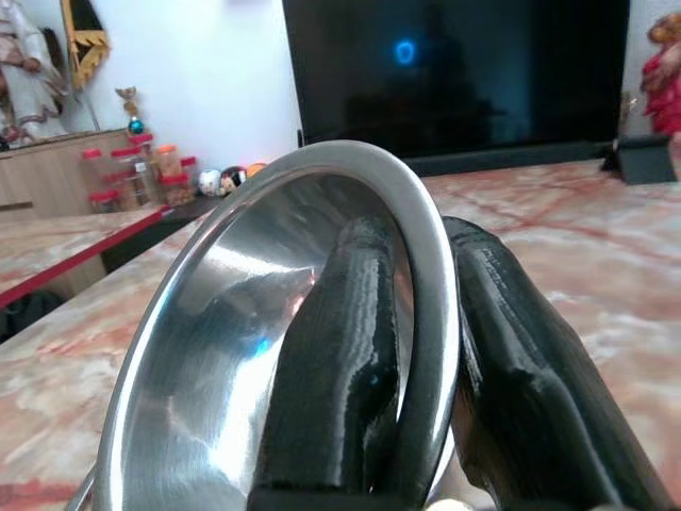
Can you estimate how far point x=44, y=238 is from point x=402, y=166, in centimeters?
100.9

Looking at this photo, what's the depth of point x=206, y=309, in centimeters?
16.3

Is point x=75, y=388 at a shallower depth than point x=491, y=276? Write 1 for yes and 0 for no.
0

